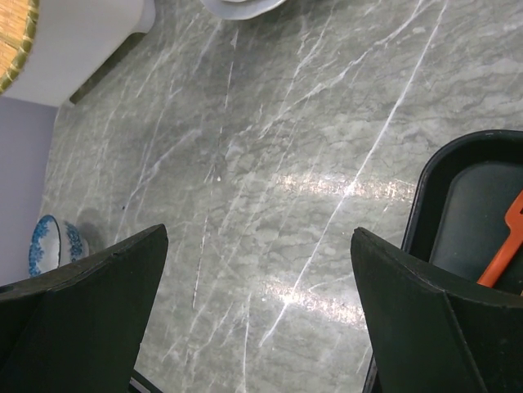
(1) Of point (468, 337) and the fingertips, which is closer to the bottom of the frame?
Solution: Point (468, 337)
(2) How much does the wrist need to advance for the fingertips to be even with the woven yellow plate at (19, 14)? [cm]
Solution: 15.7 cm
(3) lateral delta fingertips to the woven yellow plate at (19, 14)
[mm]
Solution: Left: 170 mm
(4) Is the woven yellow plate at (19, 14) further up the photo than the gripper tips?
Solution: Yes
